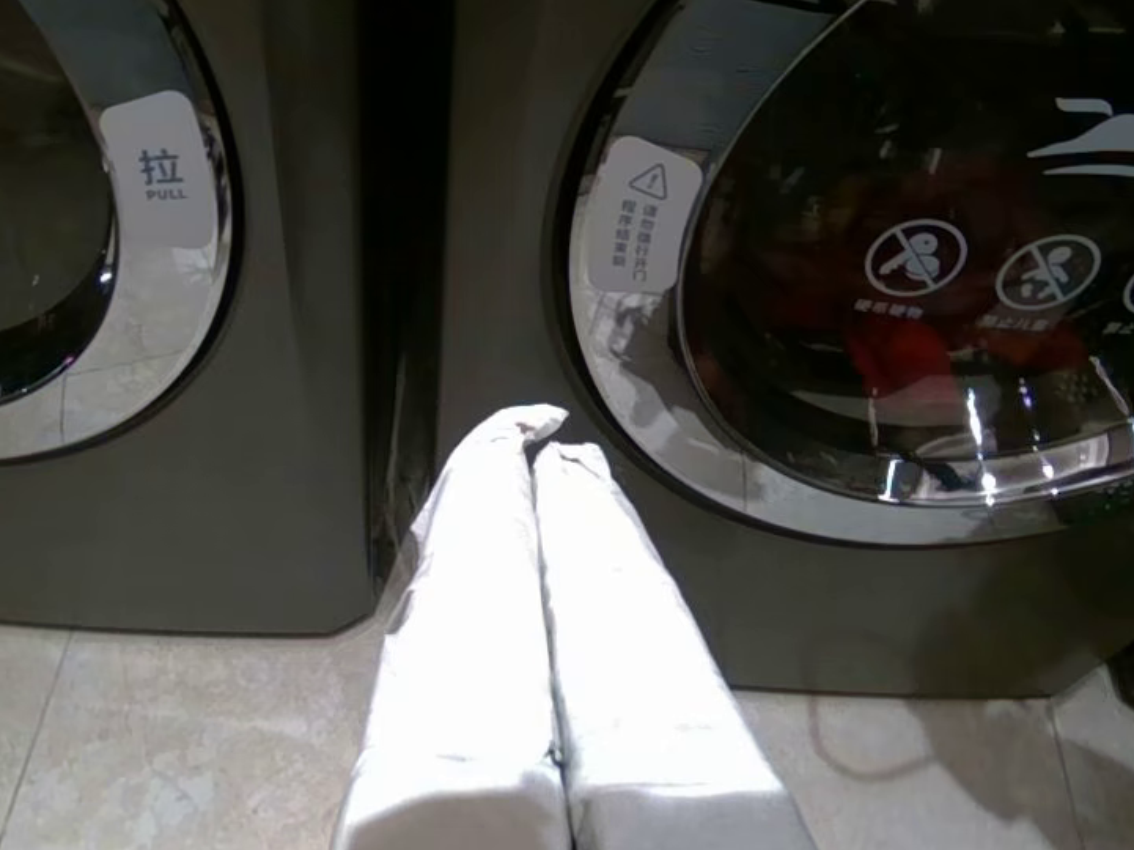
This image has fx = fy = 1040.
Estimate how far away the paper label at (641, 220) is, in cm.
59.3
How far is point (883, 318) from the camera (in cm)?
63.7
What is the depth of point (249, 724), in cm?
103.7
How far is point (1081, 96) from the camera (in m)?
0.51
